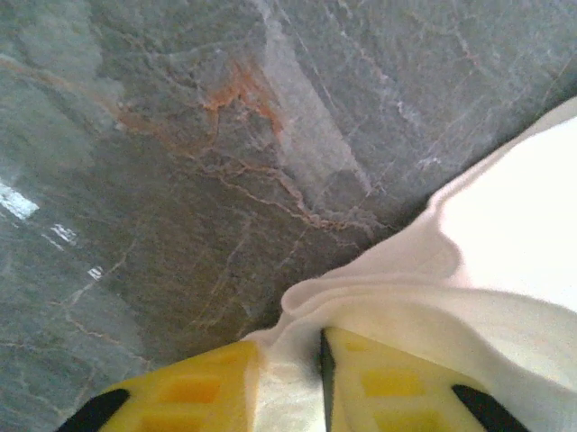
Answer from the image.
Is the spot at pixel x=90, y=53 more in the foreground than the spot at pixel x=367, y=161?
Yes.
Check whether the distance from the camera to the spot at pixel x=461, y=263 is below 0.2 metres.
Yes.
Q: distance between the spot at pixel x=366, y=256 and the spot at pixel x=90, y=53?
Roughly 0.073 metres.
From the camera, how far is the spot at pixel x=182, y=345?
Roughly 0.090 metres.
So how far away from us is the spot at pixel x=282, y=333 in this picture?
Roughly 0.089 metres.
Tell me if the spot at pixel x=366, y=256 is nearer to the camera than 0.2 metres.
Yes.
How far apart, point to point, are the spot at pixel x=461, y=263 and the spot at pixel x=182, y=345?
Roughly 0.074 metres.
